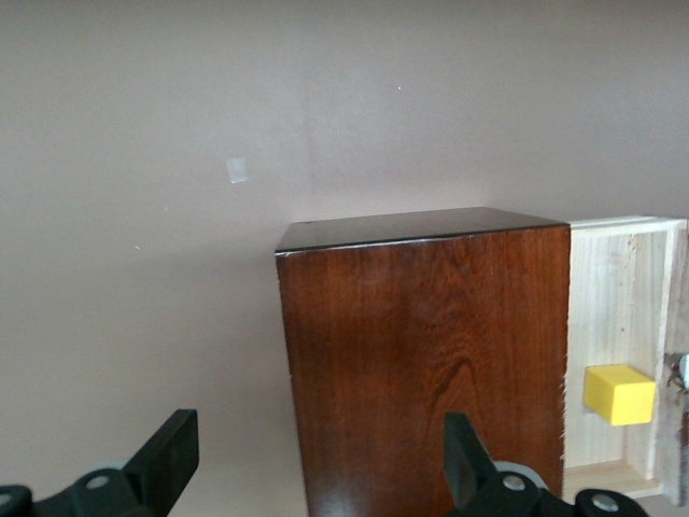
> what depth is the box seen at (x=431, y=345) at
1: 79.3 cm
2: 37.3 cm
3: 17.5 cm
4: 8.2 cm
2
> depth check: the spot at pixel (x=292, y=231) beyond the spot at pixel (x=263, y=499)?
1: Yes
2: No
2
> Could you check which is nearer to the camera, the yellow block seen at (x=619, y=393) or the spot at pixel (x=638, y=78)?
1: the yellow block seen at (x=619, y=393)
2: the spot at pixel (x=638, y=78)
1
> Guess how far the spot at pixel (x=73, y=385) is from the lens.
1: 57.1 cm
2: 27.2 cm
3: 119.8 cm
1
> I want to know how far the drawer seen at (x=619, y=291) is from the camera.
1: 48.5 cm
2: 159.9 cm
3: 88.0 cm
1
